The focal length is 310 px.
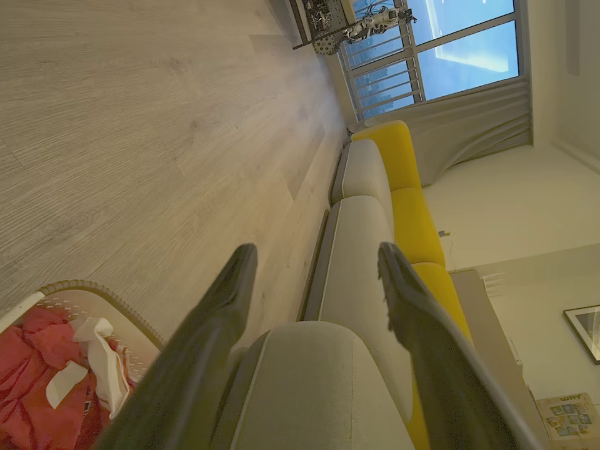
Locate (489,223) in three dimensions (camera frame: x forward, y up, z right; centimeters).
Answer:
(253.9, 1.3, 165.6)

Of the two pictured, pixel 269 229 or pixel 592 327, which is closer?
pixel 269 229

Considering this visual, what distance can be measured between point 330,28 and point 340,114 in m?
0.866

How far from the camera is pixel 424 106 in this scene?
3399mm

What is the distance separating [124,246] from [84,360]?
0.254 metres

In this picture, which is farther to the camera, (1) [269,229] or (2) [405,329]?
(1) [269,229]

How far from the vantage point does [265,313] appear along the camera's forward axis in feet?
3.320

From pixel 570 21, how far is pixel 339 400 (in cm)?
378.9

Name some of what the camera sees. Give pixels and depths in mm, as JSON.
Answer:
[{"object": "basket", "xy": [84, 289], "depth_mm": 376}]

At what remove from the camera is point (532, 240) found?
2.193 metres

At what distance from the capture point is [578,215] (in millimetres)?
2206

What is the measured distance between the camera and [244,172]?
42.69 inches

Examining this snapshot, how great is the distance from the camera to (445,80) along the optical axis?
3.389 m

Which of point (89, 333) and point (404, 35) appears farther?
point (404, 35)

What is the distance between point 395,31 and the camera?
10.741ft

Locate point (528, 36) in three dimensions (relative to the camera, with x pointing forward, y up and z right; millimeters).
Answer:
(2725, 1884, 2270)

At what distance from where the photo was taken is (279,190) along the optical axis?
1337 millimetres

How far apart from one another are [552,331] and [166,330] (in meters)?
2.339
